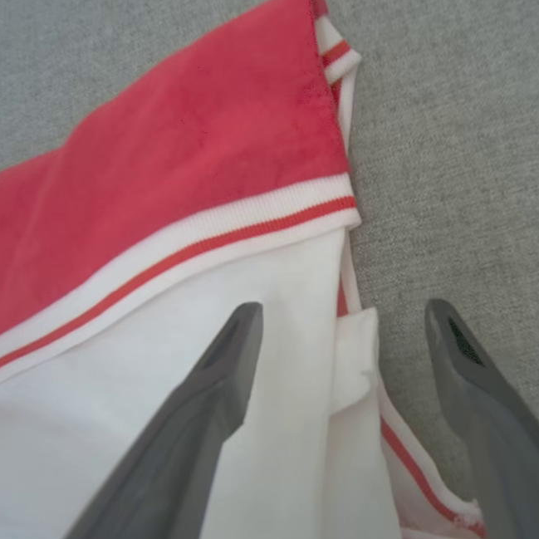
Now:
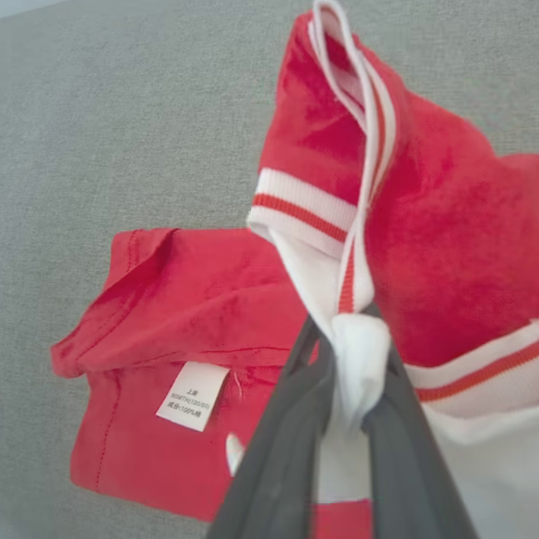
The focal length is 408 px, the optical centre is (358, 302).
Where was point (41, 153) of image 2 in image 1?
out of view
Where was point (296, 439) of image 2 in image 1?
on the gripper
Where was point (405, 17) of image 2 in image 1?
out of view
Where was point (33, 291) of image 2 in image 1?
out of view
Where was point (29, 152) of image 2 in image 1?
out of view
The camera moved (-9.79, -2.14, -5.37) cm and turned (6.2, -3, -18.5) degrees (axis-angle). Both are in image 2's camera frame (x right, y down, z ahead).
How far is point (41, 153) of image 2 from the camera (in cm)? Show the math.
Same point in image 1: out of view, so can't triangulate
Estimated depth ≈ 30.4 cm
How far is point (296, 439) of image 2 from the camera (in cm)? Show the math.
Same point in image 1: it moves with the camera, so can't triangulate
Estimated depth ≈ 6.9 cm
